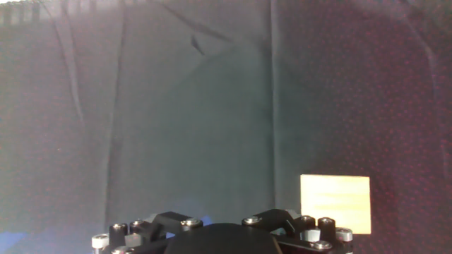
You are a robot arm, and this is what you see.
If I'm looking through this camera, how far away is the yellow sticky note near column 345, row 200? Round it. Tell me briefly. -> I'd estimate 13 in.
